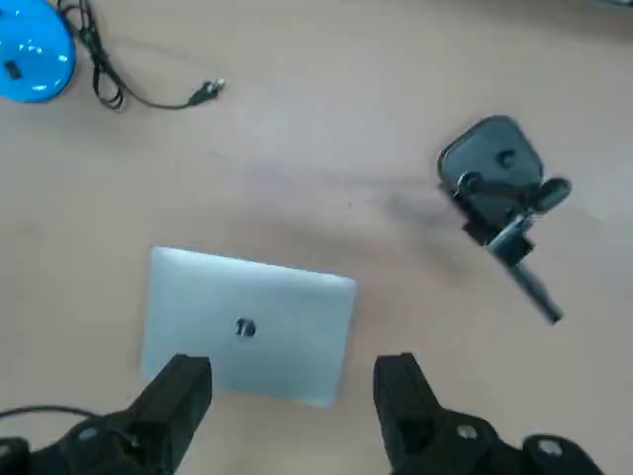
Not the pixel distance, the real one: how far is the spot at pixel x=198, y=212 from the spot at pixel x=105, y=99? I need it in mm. 201
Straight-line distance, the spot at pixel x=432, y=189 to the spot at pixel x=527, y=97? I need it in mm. 181
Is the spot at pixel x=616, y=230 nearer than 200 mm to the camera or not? no
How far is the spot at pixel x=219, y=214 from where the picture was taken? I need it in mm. 557
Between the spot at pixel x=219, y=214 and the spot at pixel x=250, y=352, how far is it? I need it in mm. 215
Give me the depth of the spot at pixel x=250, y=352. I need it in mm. 583
